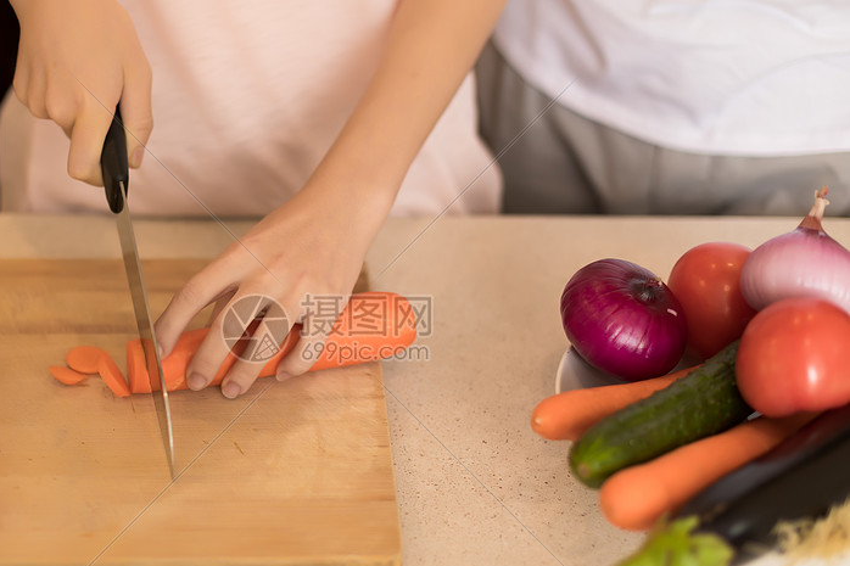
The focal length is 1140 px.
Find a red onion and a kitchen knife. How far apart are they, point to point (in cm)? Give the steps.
Red onion: at (624, 319), depth ≈ 65.4 cm
Kitchen knife: at (134, 270), depth ≈ 68.4 cm
Offset in the image plane ≈ 28.8 cm
Depth offset = 68.4 - 65.4 = 3.0 cm
Total distance = √(offset in the image plane² + depth offset²) = √(28.8² + 3.0²) = 29.0 cm
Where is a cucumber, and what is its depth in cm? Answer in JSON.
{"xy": [663, 421], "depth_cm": 59.9}
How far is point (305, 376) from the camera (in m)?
0.722
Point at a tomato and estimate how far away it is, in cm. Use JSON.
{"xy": [711, 295], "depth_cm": 67.3}
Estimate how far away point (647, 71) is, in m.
0.930
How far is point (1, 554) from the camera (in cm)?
61.2
